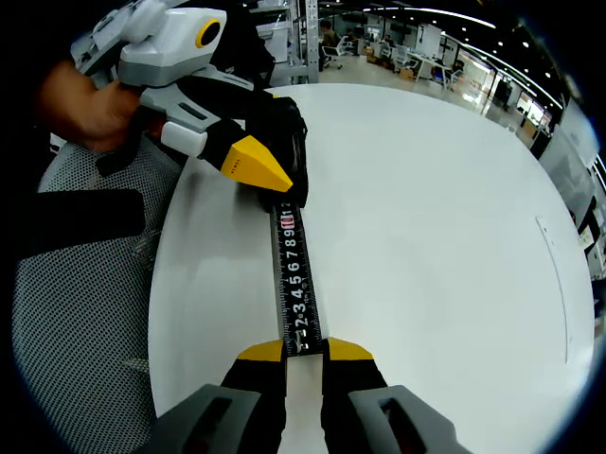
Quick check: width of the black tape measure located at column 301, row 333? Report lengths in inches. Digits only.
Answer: 0.9
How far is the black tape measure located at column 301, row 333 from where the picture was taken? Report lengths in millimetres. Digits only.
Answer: 112
